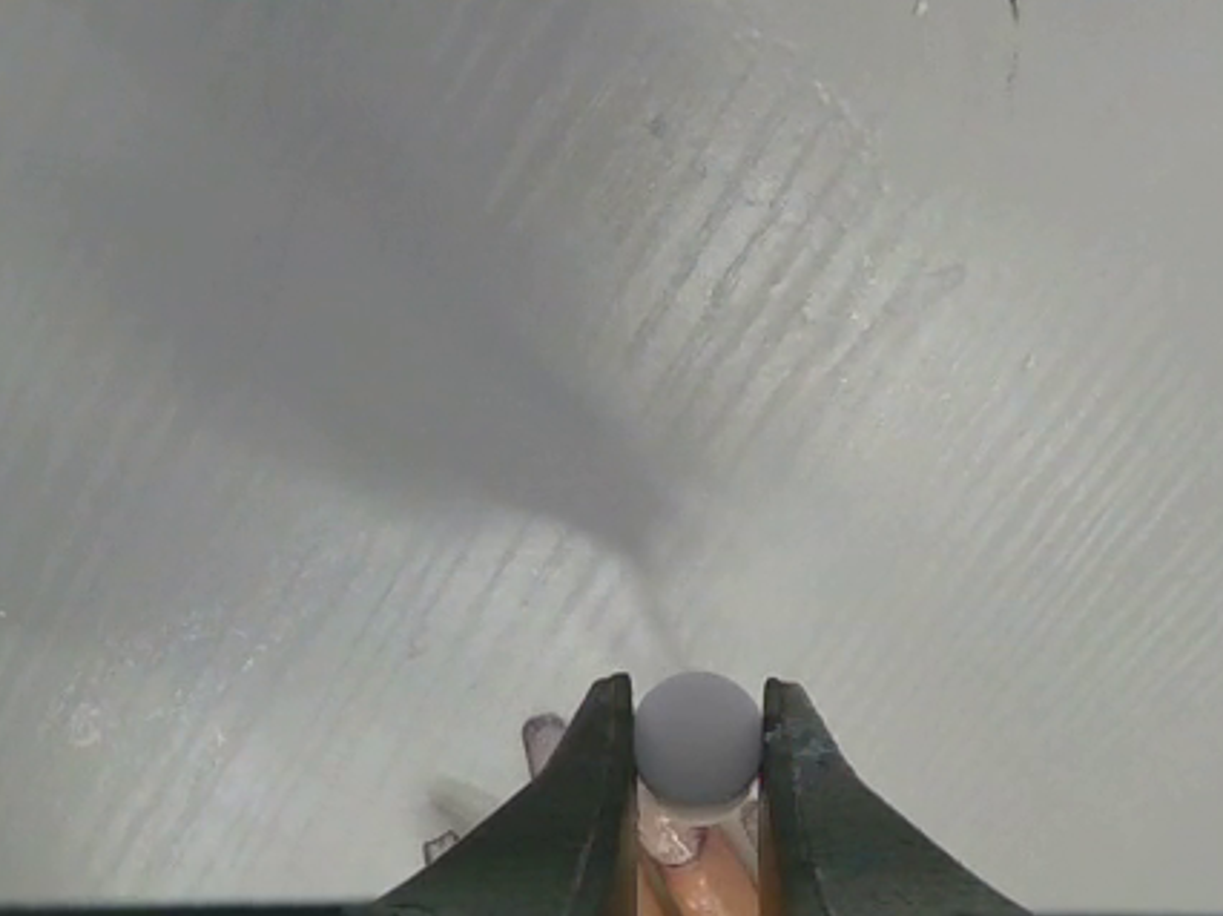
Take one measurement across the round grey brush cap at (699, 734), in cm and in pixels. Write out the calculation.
Real size ~ 1.8 cm
Opposite edges: (699, 673), (699, 822)
Apparent size = 822 - 673 = 149 px
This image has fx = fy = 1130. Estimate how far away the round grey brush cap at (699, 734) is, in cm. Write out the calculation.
Distance = focal length * real size / apparent size = 1130 * 1.8 / 149 = 13.7 cm
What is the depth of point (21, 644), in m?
0.158
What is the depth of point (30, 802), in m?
0.170
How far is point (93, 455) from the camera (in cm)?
14.8
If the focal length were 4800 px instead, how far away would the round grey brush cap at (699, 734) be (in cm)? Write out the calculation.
Distance = focal length * real size / apparent size = 4800 * 1.8 / 149 = 58.0 cm
